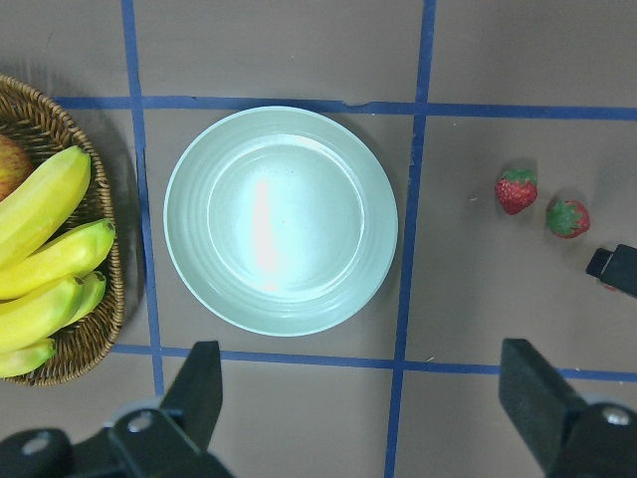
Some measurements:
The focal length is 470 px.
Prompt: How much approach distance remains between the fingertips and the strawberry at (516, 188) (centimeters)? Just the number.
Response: 22.2

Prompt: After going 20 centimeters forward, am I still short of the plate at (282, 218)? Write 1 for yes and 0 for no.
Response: 1

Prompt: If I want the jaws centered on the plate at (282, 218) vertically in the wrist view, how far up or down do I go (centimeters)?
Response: 0.4 up

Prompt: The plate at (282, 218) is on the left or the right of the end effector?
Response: left

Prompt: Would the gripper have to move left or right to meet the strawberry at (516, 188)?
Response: right

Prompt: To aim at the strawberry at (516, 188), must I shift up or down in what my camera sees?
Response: up

